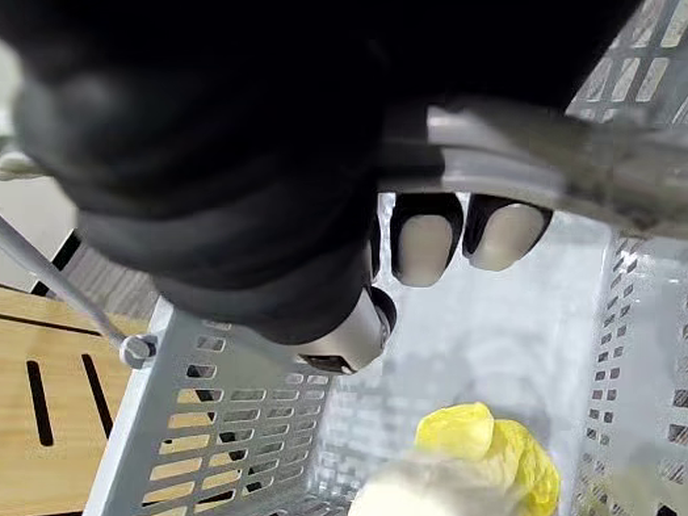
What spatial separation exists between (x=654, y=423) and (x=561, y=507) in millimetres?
146

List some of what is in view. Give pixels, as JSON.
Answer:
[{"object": "cabbage", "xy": [460, 506]}]

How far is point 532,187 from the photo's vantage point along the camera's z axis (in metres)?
0.069

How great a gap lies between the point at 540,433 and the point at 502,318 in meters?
0.088

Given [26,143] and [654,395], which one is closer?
[26,143]

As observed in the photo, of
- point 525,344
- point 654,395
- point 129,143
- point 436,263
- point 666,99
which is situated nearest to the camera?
point 129,143

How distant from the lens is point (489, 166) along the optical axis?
69 millimetres

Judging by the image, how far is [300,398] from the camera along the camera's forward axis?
322mm

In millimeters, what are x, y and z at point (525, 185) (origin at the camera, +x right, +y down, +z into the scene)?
(32, -13, 70)

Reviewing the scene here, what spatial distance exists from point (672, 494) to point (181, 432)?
22.0 centimetres

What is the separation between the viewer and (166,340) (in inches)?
8.06

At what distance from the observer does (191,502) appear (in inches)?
9.21

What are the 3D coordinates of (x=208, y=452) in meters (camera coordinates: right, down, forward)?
(-0.086, 0.123, 0.244)

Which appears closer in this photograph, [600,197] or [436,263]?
[600,197]

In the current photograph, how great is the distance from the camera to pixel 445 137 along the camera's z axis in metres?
0.067

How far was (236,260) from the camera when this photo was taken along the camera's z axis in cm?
6.1

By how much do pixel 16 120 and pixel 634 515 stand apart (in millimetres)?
213

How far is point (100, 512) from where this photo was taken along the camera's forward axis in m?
0.185
